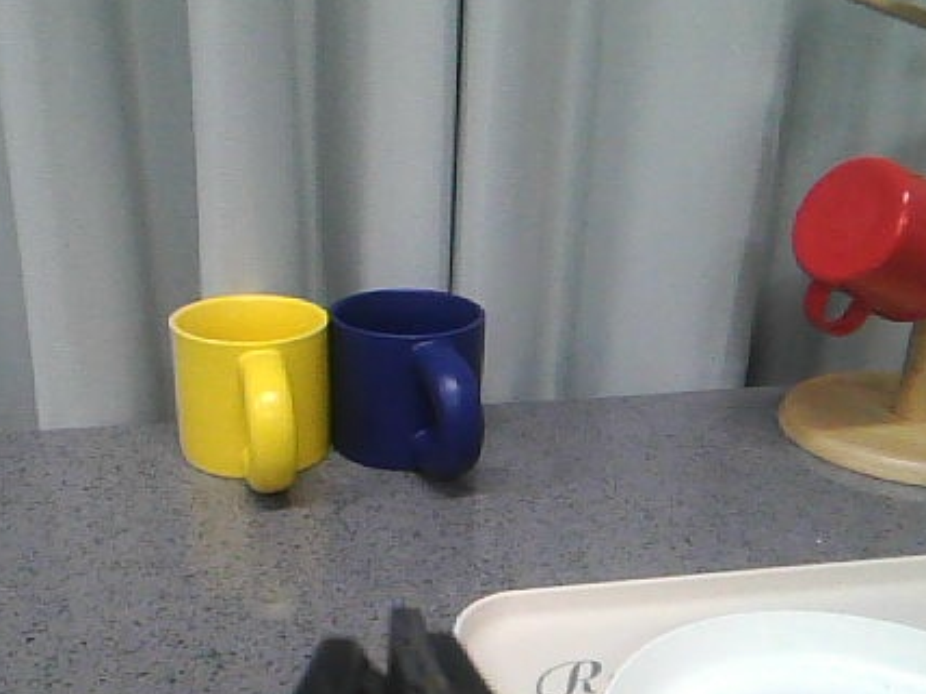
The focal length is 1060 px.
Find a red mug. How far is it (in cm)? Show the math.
Position in the image: (888, 236)
Edge pixels: (878, 159), (907, 320)
Size in pixels = sqrt((907 - 878)^2 + (320 - 159)^2) = 164 px
True size: about 8.6 cm
Depth = focal length * true size / size in pixels = 1060 * 8.6 / 164 = 55.6 cm
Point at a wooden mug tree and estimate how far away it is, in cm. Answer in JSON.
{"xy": [911, 426], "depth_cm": 62.3}
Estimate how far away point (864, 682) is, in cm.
41.5
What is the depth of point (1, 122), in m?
0.599
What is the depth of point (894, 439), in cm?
60.5
